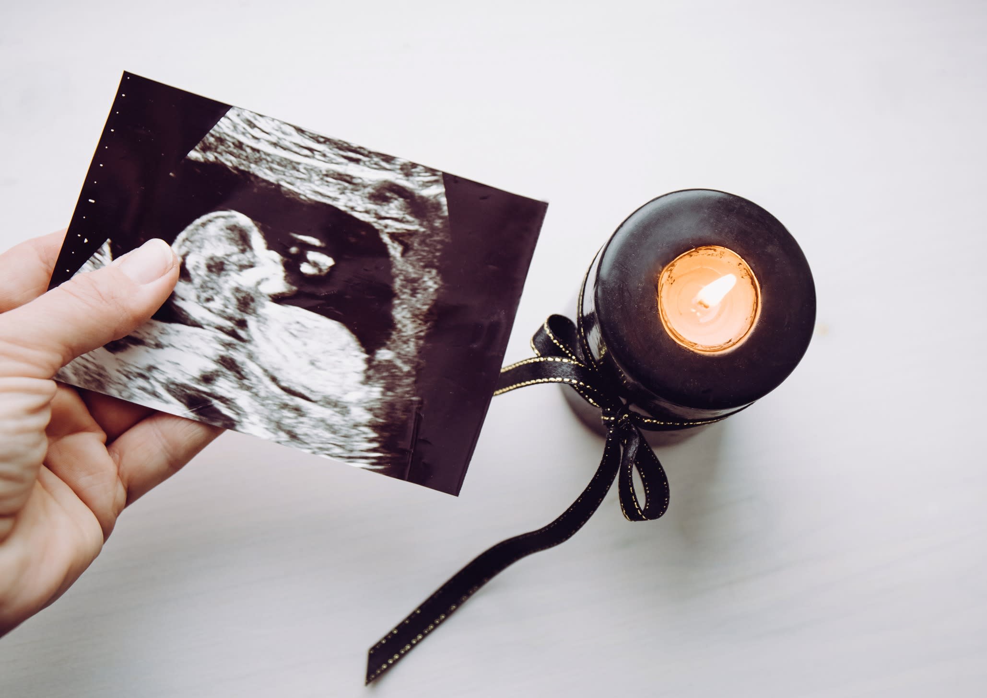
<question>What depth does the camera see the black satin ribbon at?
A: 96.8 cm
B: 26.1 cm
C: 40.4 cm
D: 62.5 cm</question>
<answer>B</answer>
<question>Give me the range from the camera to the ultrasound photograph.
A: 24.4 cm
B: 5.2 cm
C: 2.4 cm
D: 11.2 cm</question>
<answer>A</answer>
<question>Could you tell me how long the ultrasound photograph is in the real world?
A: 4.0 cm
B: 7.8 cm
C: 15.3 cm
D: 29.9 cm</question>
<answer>C</answer>
